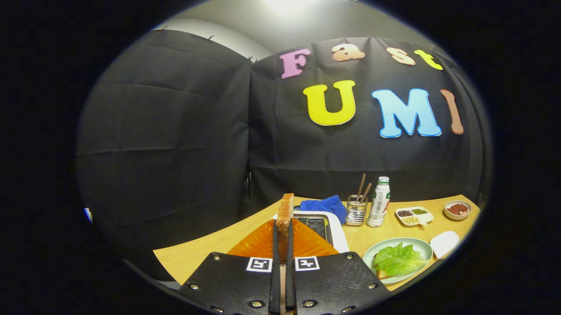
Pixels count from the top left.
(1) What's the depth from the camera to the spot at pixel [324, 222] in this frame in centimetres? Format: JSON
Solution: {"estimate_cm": 22.3}
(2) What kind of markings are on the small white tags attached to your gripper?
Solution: They have black, blocky square patterns, like printed fiducial markers.
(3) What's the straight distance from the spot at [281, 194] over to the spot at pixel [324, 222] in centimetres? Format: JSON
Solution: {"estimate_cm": 70.1}
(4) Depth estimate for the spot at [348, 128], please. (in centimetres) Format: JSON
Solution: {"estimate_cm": 66.0}
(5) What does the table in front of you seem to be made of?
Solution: It seems to be made of light-coloured wood.
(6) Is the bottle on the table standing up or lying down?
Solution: Standing upright
